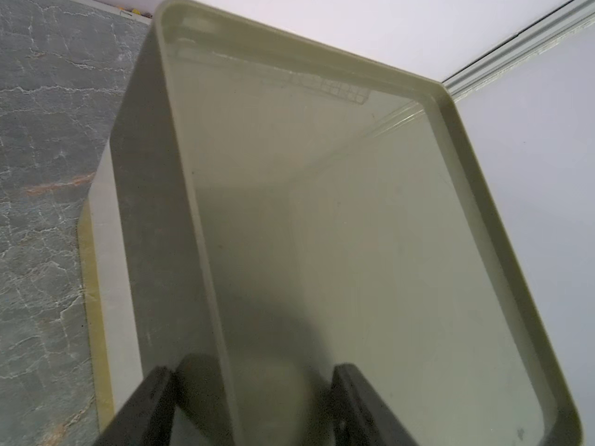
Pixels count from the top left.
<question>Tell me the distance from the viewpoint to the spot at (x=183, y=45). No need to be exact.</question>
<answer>10 centimetres.</answer>
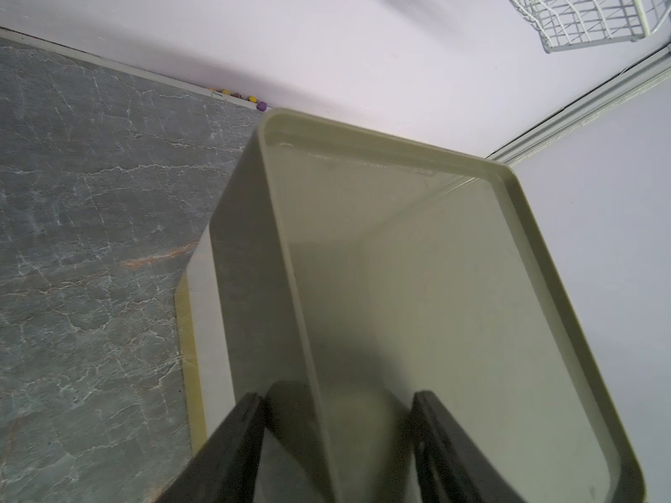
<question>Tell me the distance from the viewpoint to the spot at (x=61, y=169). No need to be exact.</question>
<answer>23 centimetres.</answer>
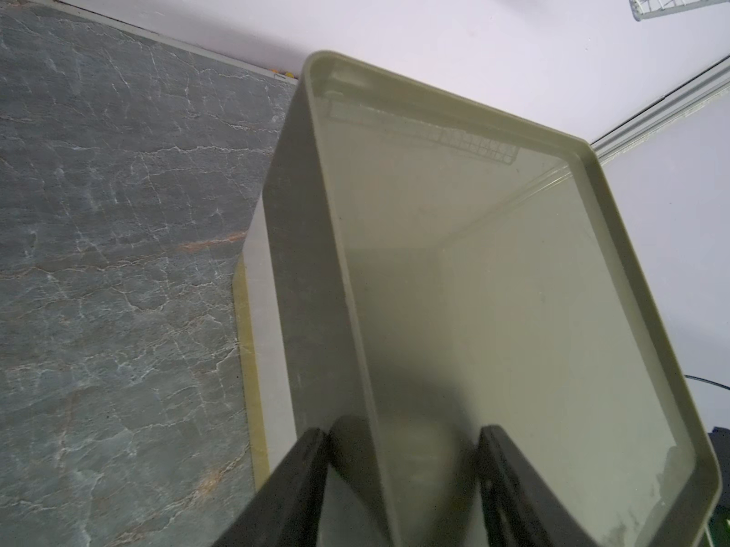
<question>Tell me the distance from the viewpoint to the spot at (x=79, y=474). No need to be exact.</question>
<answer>21 centimetres.</answer>
